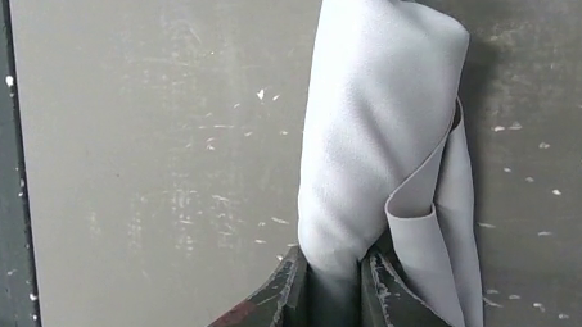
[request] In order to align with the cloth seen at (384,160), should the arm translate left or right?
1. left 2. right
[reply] 2. right
